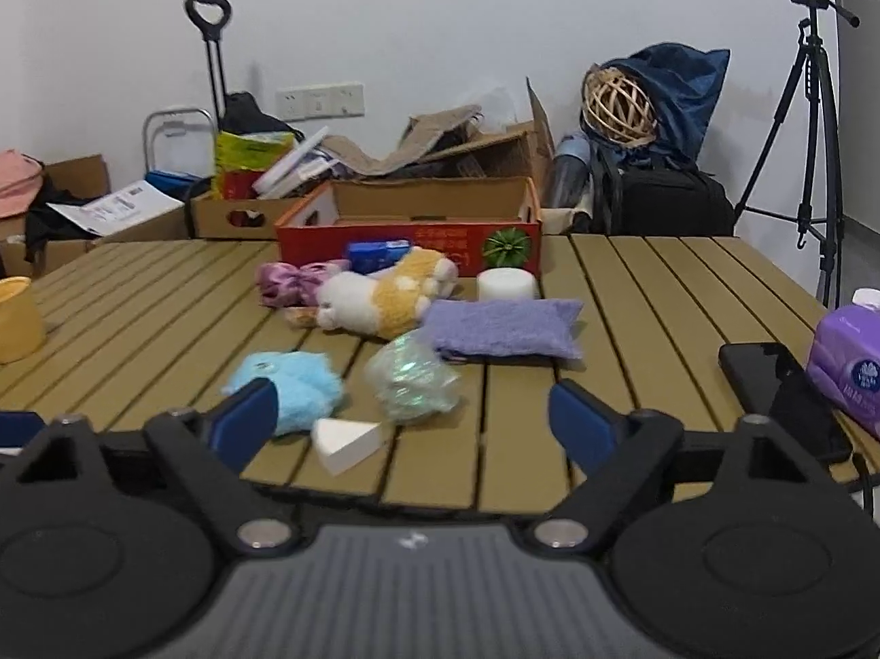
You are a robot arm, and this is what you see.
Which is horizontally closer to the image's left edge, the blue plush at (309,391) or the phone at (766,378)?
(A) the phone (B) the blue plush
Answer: (B)
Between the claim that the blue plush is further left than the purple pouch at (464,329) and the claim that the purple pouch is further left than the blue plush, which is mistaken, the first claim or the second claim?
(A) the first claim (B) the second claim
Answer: (B)
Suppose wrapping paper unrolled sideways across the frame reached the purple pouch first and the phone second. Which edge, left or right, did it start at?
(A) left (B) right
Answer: (A)
